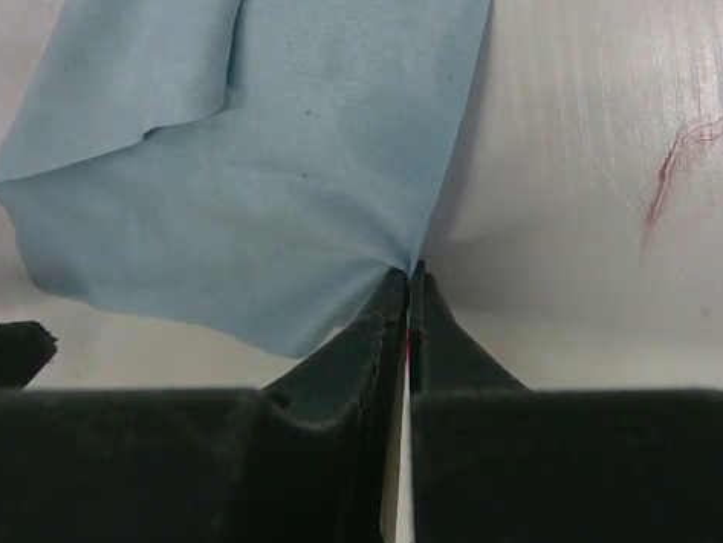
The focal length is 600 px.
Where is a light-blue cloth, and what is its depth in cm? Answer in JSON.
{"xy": [225, 152], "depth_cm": 14.5}
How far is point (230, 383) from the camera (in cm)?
18.0
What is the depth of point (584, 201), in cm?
13.2
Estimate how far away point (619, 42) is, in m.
0.117
